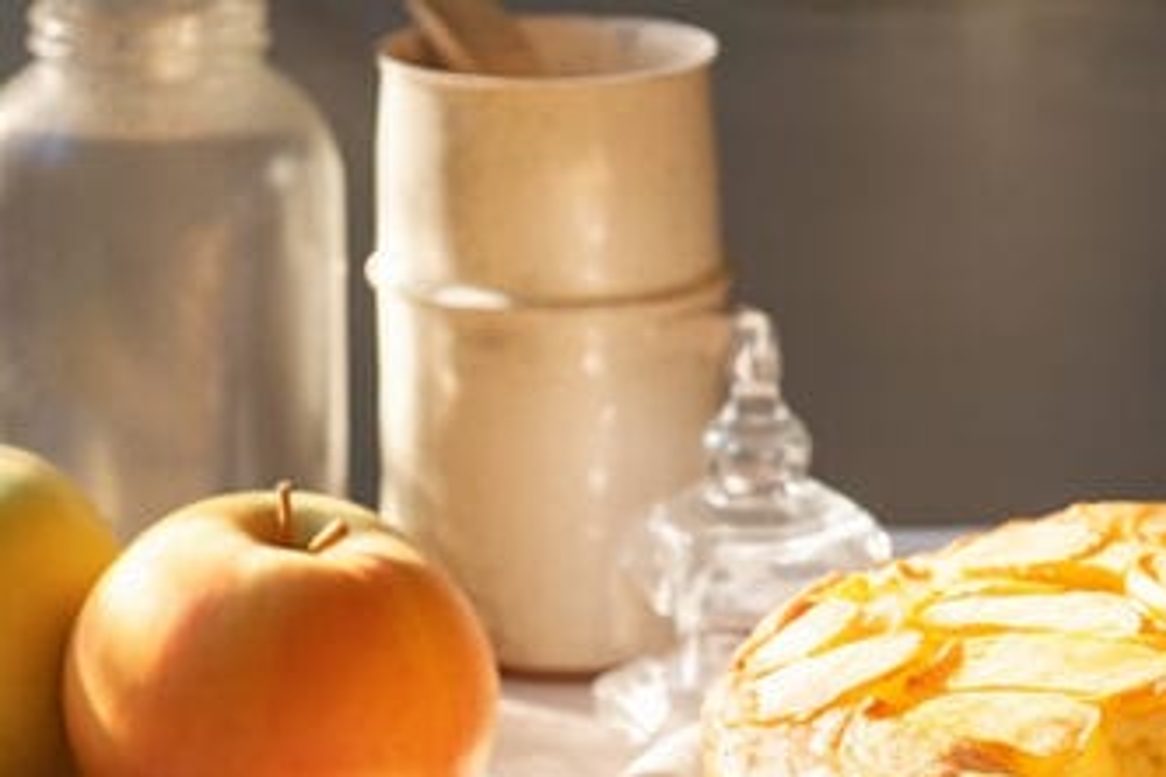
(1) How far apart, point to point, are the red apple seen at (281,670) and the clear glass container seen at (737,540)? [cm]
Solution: 14.3
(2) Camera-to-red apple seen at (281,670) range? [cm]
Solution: 101.8
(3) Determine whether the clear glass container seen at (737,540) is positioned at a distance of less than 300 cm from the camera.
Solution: Yes.
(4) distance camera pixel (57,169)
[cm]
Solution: 113.2
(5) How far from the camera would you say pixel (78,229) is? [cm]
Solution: 113.6
